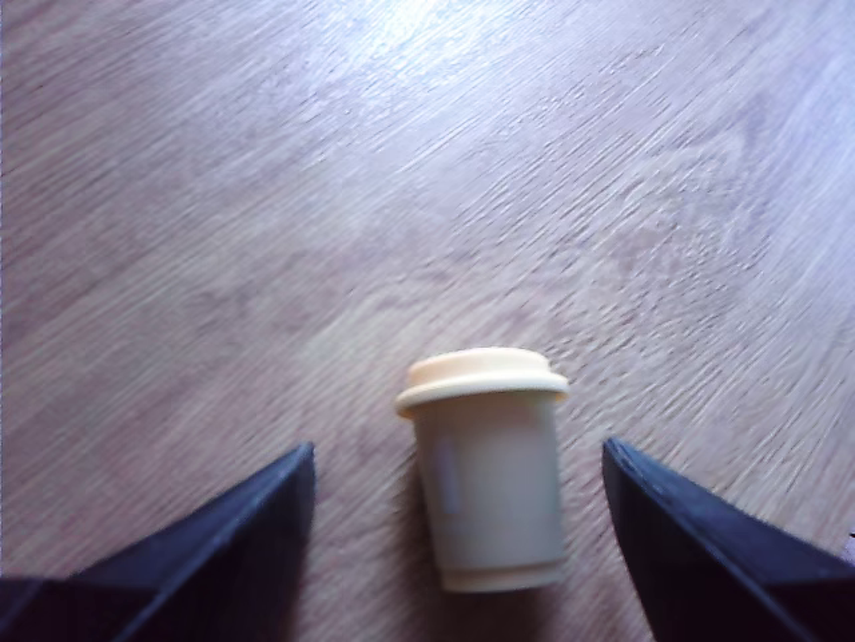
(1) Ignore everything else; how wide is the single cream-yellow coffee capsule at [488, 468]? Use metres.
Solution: About 0.028 m
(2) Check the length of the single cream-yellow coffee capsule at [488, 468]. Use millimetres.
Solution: About 45 mm
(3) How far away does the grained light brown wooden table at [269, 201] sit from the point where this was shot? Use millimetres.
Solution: About 172 mm
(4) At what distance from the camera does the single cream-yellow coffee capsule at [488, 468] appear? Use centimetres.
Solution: About 11.5 cm
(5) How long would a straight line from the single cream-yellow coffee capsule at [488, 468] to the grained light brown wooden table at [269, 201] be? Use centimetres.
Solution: About 10.1 cm
